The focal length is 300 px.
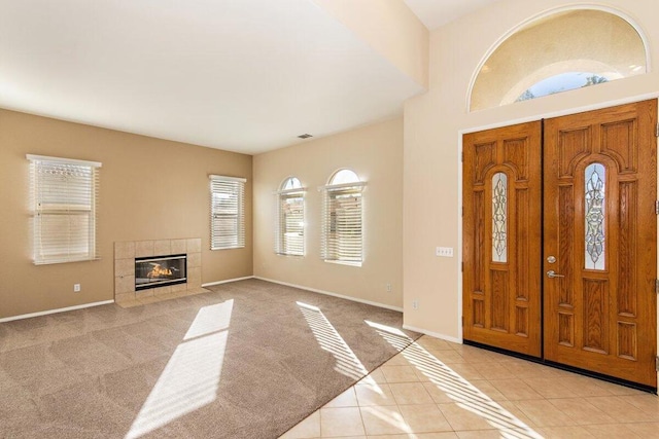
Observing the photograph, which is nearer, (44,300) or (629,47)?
(629,47)

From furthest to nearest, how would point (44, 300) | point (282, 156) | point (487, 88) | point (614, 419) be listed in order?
point (282, 156) > point (44, 300) > point (487, 88) > point (614, 419)

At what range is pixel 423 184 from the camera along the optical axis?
3.76 meters

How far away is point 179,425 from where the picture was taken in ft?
6.84

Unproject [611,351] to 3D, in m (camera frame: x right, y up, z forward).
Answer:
(2.47, -1.15, 2.62)

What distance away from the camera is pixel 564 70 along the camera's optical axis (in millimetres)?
2871

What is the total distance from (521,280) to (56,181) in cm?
651

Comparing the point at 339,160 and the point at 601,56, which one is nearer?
the point at 601,56

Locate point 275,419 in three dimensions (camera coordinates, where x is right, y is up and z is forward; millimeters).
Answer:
(-385, -1428, 2133)

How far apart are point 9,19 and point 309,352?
3.88 m

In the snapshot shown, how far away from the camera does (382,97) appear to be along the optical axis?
390 centimetres

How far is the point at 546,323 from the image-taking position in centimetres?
294

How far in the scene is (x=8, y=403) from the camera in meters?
2.32

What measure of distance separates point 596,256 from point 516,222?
0.69m

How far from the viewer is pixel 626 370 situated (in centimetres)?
256

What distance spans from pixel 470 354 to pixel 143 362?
11.1 ft

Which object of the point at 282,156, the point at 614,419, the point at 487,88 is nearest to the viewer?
the point at 614,419

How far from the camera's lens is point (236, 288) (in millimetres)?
6180

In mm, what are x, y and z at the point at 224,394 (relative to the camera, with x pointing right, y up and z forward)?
(-857, -1435, 2457)

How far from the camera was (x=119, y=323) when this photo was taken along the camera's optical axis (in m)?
4.16

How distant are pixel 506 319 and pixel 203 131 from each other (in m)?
5.31

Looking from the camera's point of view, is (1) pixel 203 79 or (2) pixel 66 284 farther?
(2) pixel 66 284

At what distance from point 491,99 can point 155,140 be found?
5.64m
